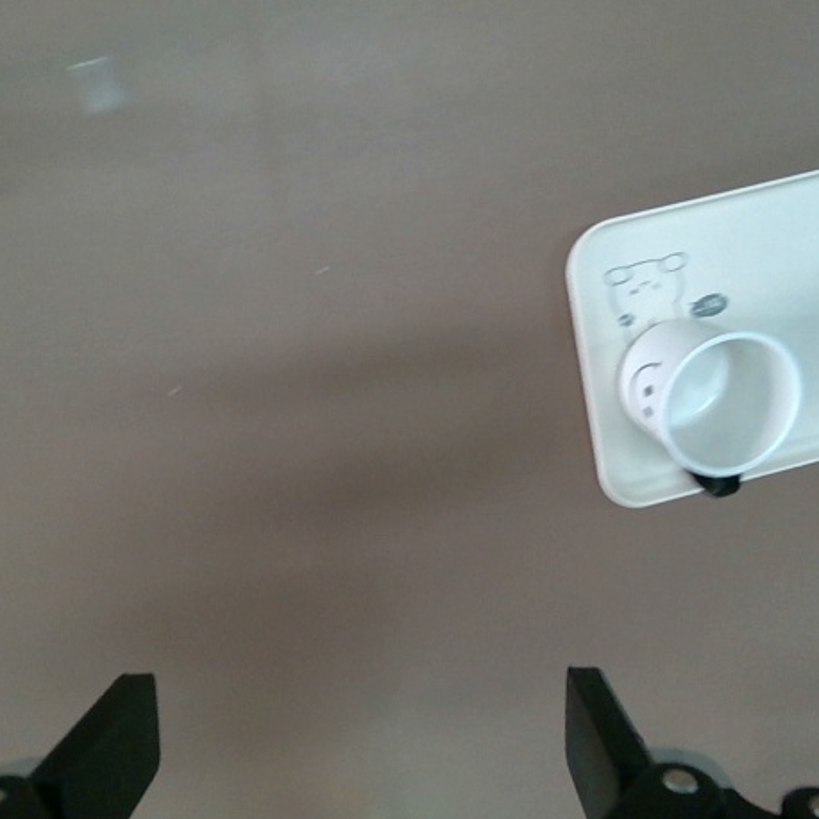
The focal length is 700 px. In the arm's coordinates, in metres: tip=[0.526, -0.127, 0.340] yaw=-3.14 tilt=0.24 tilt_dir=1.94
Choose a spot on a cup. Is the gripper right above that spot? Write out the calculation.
Cup: pixel (712, 390)
Where the gripper would land: (351, 364)
Gap right in the image ≈ 0.271 m
Gap up in the image ≈ -0.030 m
Image right, in the arm's axes = (cos(yaw), sin(yaw)) = (cos(-3.14), sin(-3.14)) = (-1.000, -0.002)
Image up, in the arm's axes = (-sin(yaw), cos(yaw)) = (0.002, -1.000)
Move = gap right × image right + gap up × image up = 0.271 × (-1.000, -0.002) + (-0.030) × (0.002, -1.000) = (-0.271, 0.029) m
Target = tip + move = (0.526, -0.127) + (-0.271, 0.029) = (0.255, -0.098) m
Distance to move = √((-0.271)² + 0.029²) = 0.273 m
Lined up (within 0.02 m)? 0.273 ≥ 0.02, so no
